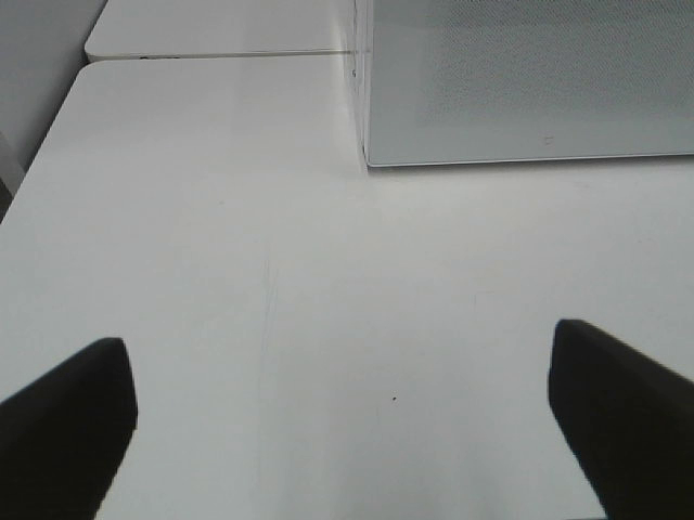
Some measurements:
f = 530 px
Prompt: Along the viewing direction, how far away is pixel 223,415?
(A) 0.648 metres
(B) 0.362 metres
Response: B

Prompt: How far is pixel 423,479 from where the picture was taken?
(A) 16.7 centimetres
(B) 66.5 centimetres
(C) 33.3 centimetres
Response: C

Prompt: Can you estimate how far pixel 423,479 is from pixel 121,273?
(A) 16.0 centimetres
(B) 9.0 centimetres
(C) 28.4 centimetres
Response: C

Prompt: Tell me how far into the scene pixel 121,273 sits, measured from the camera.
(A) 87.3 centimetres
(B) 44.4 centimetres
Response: B

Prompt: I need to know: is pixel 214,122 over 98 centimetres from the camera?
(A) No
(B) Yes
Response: A

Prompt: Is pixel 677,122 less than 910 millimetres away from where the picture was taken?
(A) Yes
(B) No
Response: A

